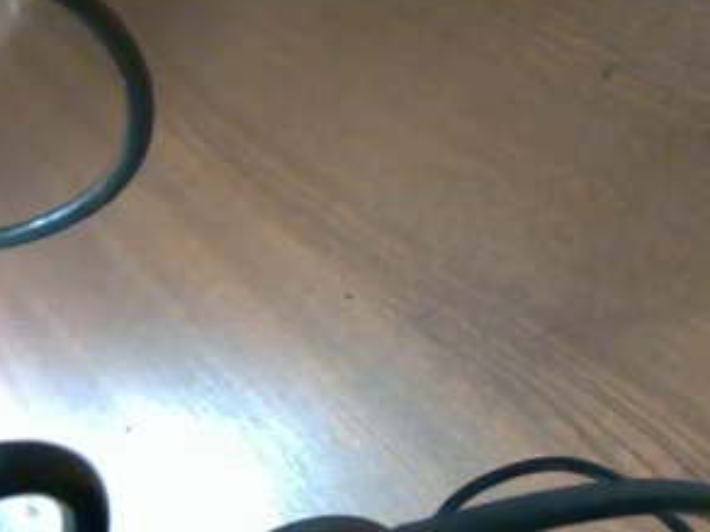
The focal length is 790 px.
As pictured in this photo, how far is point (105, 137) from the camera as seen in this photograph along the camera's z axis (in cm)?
71.6

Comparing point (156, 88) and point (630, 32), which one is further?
point (156, 88)

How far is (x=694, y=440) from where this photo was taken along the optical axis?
333 mm

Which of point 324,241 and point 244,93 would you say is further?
point 244,93

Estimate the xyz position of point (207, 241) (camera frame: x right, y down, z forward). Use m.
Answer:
(-0.101, -0.017, 0.586)

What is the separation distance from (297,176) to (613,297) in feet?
0.83

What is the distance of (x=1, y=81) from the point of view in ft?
2.86

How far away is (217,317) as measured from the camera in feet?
1.81

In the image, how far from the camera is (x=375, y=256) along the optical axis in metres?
0.49

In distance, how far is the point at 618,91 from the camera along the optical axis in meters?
0.42

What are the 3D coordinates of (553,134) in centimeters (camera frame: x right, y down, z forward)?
(11.3, -7.5, 44.0)

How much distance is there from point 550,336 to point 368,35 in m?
0.28

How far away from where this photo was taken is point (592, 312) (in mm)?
386

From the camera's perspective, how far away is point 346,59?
568 mm

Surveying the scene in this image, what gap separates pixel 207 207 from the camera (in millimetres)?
600

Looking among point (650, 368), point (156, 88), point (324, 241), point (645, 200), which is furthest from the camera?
point (156, 88)

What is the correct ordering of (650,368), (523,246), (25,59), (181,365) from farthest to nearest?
(25,59) > (181,365) > (523,246) > (650,368)

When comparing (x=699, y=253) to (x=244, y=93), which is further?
(x=244, y=93)

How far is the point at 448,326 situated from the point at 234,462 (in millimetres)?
162

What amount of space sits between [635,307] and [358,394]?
0.552ft

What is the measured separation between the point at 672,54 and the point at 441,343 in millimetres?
203

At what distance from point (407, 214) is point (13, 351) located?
373 millimetres

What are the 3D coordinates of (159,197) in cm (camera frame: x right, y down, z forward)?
(-14.5, -5.2, 63.9)
